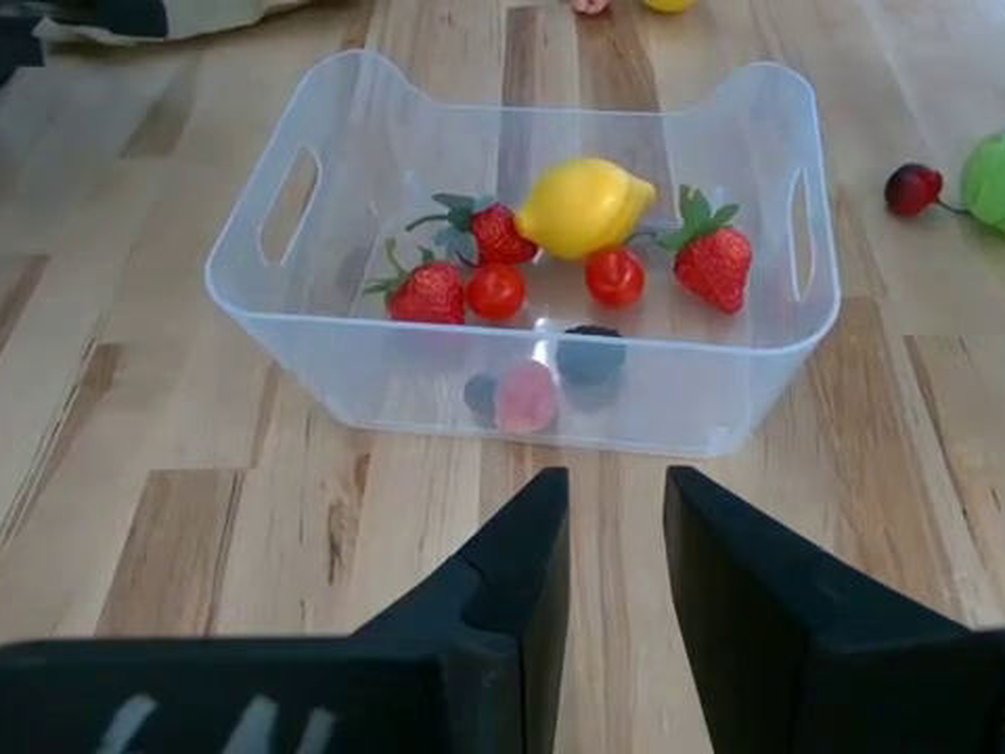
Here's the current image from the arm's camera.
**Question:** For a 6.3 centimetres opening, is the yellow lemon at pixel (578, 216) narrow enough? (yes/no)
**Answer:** Yes

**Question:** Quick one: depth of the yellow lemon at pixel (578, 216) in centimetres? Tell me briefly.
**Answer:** I'd estimate 27.7 centimetres.

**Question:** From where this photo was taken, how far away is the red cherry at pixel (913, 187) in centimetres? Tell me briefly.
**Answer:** Estimated at 31.8 centimetres.

